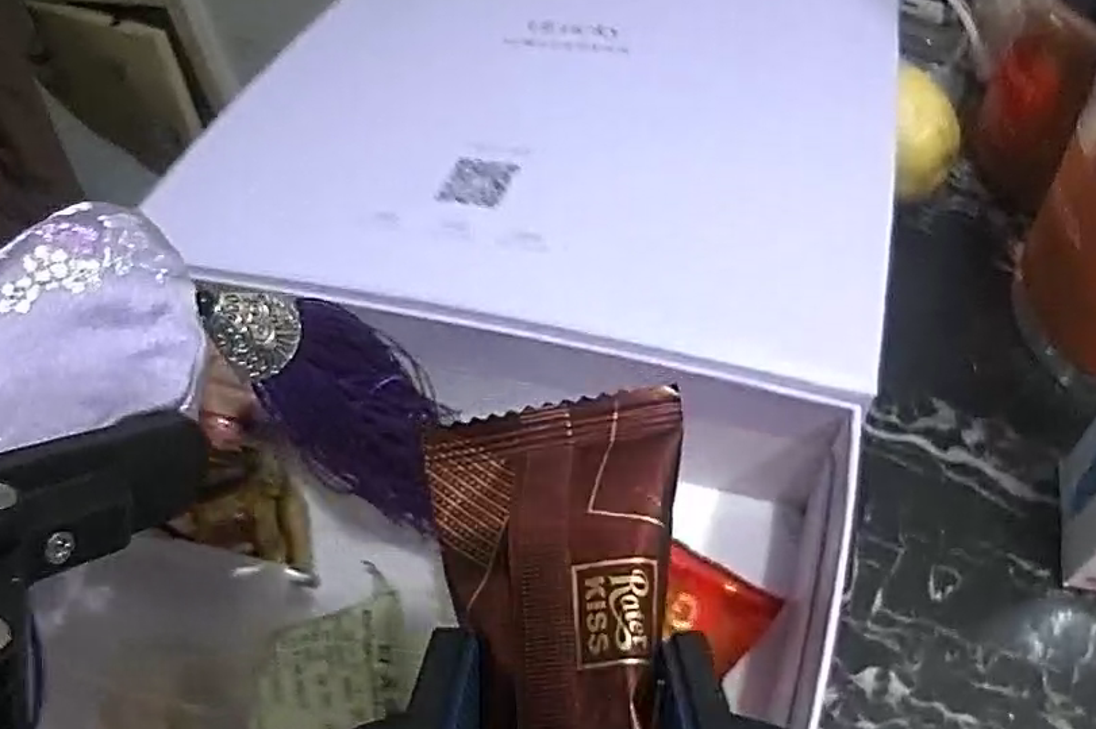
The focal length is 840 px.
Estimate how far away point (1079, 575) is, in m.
0.201
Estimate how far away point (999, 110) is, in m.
0.268
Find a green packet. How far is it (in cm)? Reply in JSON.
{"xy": [326, 672], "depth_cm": 19.0}
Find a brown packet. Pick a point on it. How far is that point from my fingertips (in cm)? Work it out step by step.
Where the fingertips would meet: pixel (577, 663), depth ~ 12.9 cm
Brown packet: pixel (552, 502), depth ~ 12.1 cm
Ahead = object depth - fingertip depth = 12.1 - 12.9 = -0.8 cm
Right of the fingertips ~ -0.4 cm
Down from the fingertips ~ -2.7 cm
Straight-line distance = sqrt(ahead**2 + right**2 + down**2) = sqrt((-0.8)**2 + (-0.4)**2 + (-2.7)**2) = 2.8 cm
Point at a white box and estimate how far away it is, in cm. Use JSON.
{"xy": [641, 33], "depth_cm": 26.1}
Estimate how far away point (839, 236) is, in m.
0.201
